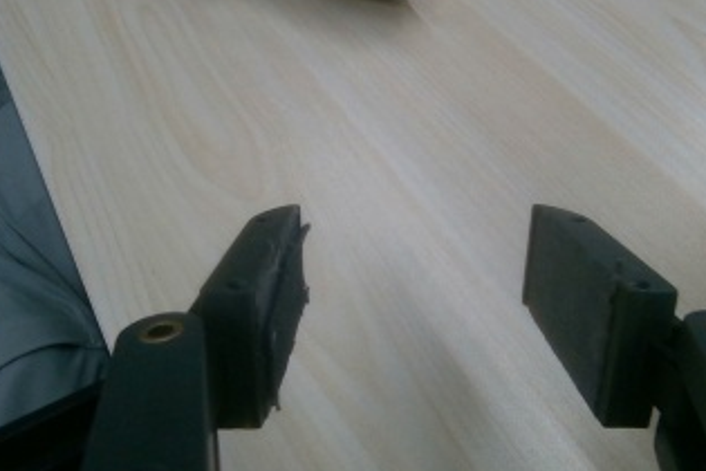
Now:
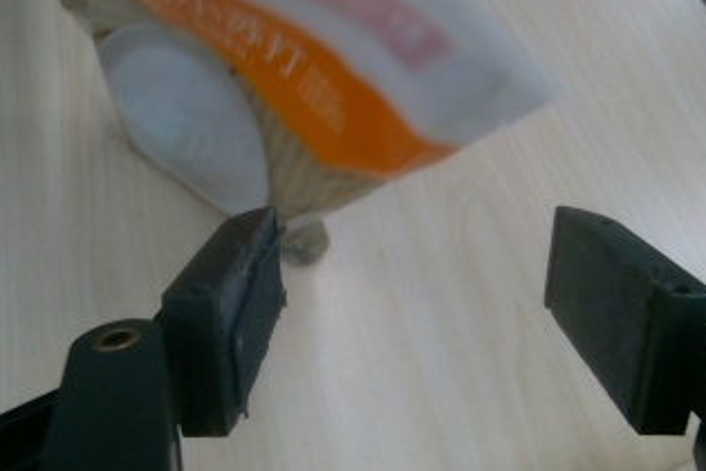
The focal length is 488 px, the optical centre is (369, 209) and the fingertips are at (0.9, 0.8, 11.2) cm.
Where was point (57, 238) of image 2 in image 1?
[124, 114]
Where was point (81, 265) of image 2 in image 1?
[158, 130]
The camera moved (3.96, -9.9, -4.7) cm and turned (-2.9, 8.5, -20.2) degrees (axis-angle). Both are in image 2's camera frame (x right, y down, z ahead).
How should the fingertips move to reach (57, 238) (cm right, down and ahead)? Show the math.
Match in image 1: (124, 114)
Lens distortion: small
Corrected for the turn = (124, 114) rotated by (2.9, -8.5, 20.2) degrees = (81, -22)
Disparity in y = -22 - 238 = -260 px
Pixels from centre = -22 - 209 = -231 px
Depth = (focal length * move down - pixels from centre * move ahead) / disparity = (488 * (-9.9) - (-231) * (-4.7)) / (-260) = (-4831.2 - 1085.7) / (-260) = -5916.9 / (-260) = 22.8 cm
Right of the camera ≈ -14.8 cm
Down from the camera ≈ 1.4 cm
From the fingertips = (right, down, depth) - fingertips = (-14.8, 1.4, 22.8) - (0.9, 0.8, 11.2) = (-15.7, 0.6, 11.6) cm
Is that point where the fingertips would close? no
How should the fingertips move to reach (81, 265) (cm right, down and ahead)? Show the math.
Match in image 1: (158, 130)
Lens distortion: small
Corrected for the turn = (158, 130) rotated by (2.9, -8.5, 20.2) degrees = (113, 10)
Disparity in y = 10 - 265 = -255 px
Pixels from centre = 10 - 209 = -199 px
Depth = (focal length * move down - pixels from centre * move ahead) / disparity = (488 * (-9.9) - (-199) * (-4.7)) / (-255) = (-4831.2 - 935.3) / (-255) = -5766.5 / (-255) = 22.6 cm
Right of the camera ≈ -13.5 cm
Down from the camera ≈ 2.6 cm
From the fingertips = (right, down, depth) - fingertips = (-13.5, 2.6, 22.6) - (0.9, 0.8, 11.2) = (-14.4, 1.8, 11.4) cm
Is that point where the fingertips would close? no
